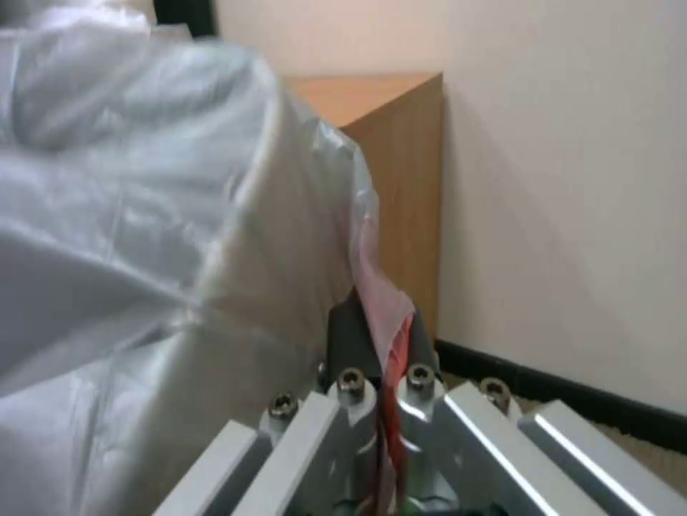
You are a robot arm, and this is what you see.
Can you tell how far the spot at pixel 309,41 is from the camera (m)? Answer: It's about 0.639 metres away.
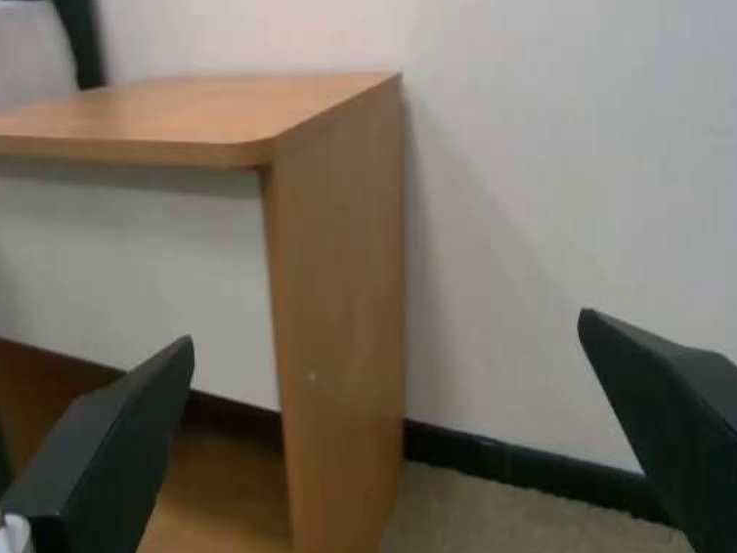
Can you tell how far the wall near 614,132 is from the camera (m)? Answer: It's about 0.538 metres away.
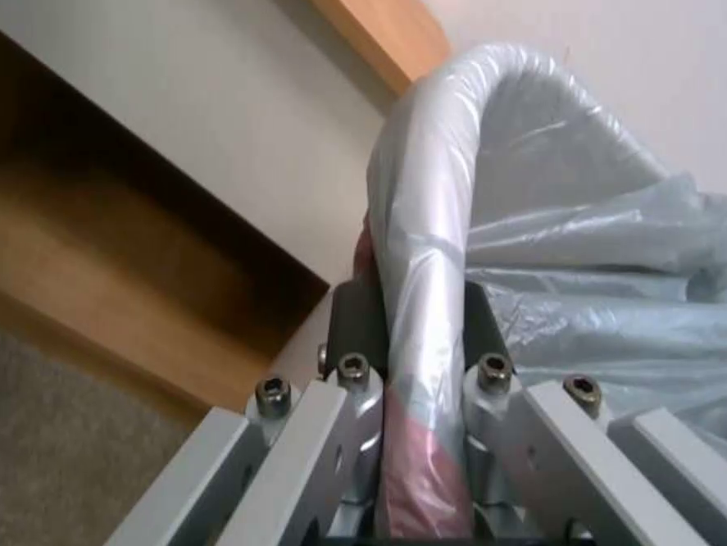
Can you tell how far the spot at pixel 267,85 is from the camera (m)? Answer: It's about 0.283 metres away.
